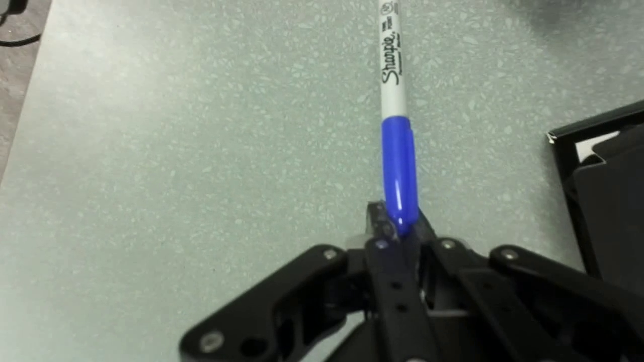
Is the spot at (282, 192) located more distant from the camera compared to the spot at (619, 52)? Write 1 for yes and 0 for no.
1

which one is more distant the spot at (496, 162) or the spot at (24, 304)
the spot at (24, 304)

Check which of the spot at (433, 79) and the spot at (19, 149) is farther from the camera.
Farther: the spot at (19, 149)

